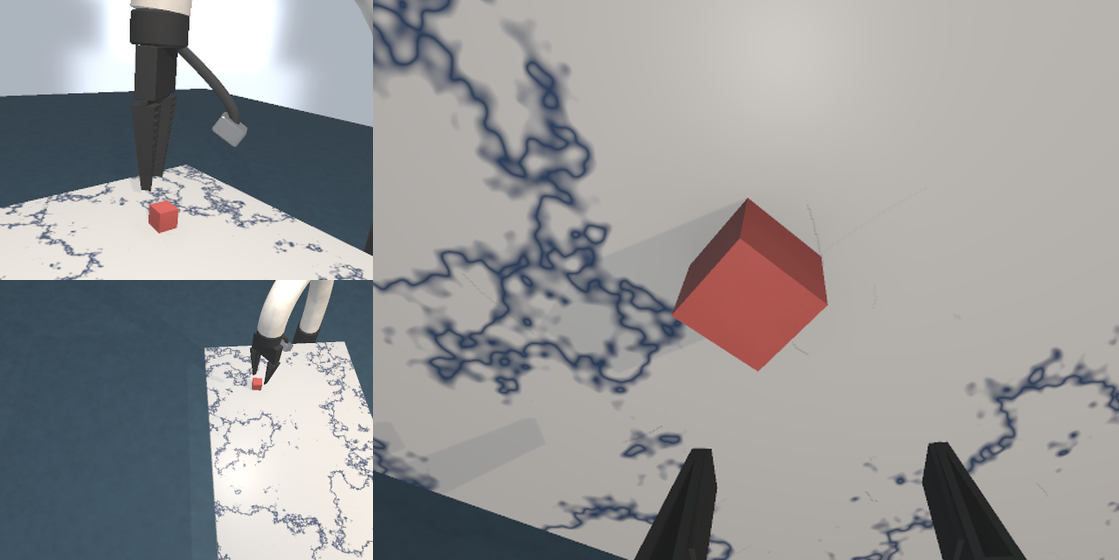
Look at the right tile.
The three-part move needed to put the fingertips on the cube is 2 centimeters left, 2 centimeters up and 4 centimeters forward.
